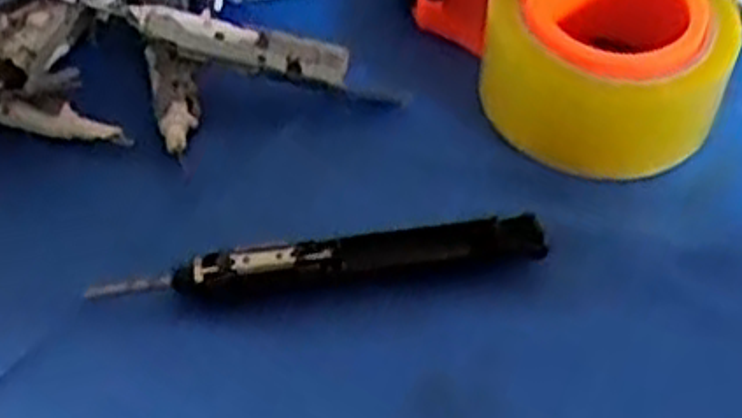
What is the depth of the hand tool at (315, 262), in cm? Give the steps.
Edges: (86, 294), (547, 235)
Actual size parallel to the image plane ≈ 17.6 cm
Size in the image = √((547 - 86)² + (294 - 235)²) = 465 px
Focal length ≈ 1080 px
Distance from the camera = focal length · actual size / size in the image = 1080 · 17.6 / 465 = 40.9 cm
